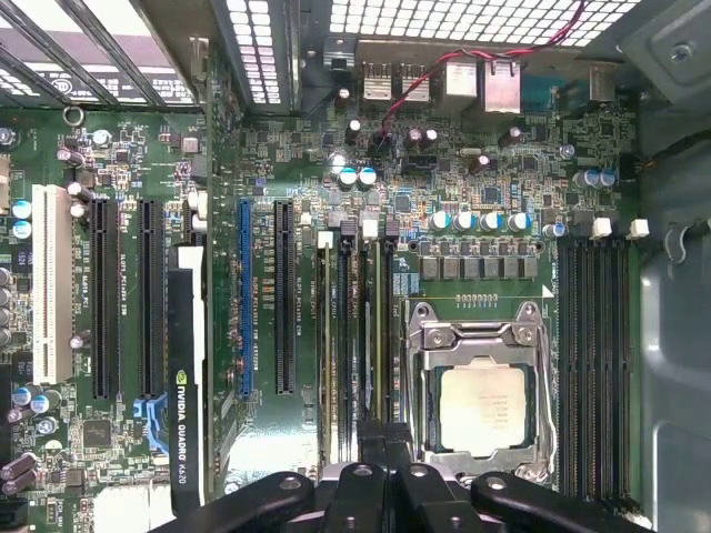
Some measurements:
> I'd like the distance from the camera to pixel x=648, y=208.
22.8 centimeters
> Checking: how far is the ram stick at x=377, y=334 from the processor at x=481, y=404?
6.2 centimeters
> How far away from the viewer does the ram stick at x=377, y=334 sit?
21.2 centimeters
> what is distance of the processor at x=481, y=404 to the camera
21.4 centimeters
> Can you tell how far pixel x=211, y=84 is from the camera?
14.1 centimeters
